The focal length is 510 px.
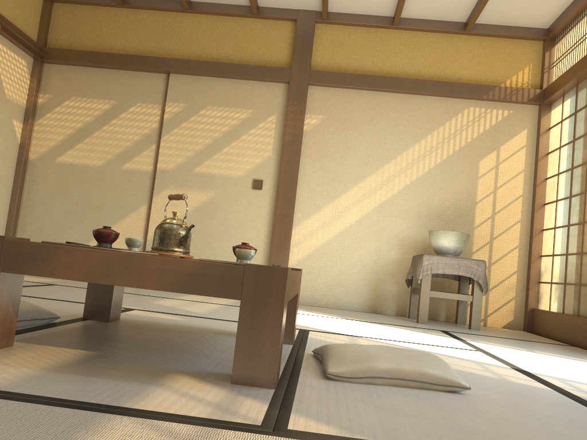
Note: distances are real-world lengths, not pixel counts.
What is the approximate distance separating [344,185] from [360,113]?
0.76 meters

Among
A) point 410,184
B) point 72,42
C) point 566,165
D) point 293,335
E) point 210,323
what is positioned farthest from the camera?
point 72,42

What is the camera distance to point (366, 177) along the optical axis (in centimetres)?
510

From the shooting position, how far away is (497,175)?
5.02 meters

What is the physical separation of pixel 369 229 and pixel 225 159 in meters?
1.62

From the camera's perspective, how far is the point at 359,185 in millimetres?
5094

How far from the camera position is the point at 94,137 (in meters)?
5.34

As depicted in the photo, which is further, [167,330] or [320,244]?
[320,244]

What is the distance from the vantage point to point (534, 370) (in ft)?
7.77

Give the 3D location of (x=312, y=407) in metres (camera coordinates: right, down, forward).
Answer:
(0.05, 0.48, 1.31)

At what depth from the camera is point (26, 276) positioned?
4.62 m

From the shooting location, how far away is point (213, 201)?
5.17 meters

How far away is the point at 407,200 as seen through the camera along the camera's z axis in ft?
16.6

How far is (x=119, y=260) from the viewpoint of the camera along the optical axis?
152 cm

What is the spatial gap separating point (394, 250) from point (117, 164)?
2.98m

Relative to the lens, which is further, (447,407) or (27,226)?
(27,226)

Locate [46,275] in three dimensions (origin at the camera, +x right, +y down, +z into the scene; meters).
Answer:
(-0.75, 0.17, 1.53)

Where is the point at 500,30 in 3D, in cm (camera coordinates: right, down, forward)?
(208, -190, 509)

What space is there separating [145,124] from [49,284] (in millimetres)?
2014

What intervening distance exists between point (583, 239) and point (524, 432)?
3.31 metres

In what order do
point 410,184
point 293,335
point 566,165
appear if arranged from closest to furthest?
1. point 293,335
2. point 566,165
3. point 410,184

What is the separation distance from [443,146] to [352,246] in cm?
135

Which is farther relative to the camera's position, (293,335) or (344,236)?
(344,236)
